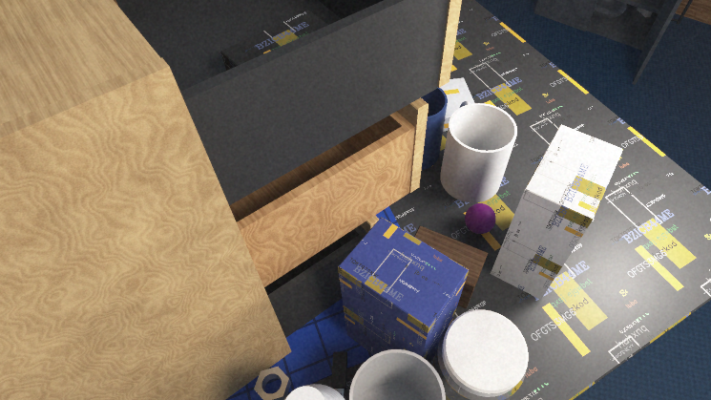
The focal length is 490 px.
<question>Depth to the ball near x=480, y=219, please. Give it in centimeters.</question>
<answer>60.5 centimetres</answer>
<question>Which of these two is further from the camera: the box near x=399, y=291, point x=295, y=327?</question>
<answer>point x=295, y=327</answer>
<question>what's the gap in depth from the plug near x=339, y=371 to point x=692, y=334
Give it in centimeters.</question>
<answer>82.8 centimetres</answer>
